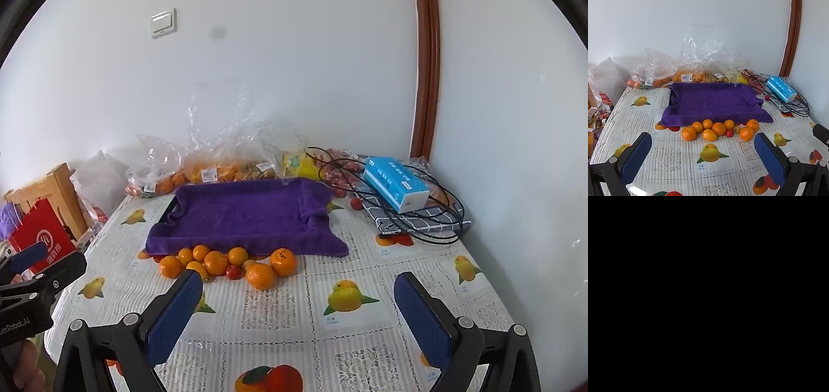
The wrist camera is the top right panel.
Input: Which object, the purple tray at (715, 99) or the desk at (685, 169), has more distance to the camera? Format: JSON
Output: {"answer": "purple tray"}
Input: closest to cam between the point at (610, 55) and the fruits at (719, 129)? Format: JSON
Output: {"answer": "fruits at (719, 129)"}
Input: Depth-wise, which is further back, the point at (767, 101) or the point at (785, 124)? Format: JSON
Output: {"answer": "point at (767, 101)"}
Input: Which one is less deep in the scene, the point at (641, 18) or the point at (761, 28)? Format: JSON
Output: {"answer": "point at (641, 18)"}
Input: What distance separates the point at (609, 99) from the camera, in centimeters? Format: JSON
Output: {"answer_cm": 50.2}
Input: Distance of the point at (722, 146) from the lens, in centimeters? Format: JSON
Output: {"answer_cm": 32.5}
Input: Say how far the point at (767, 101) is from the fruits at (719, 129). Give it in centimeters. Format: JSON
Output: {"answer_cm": 32.1}
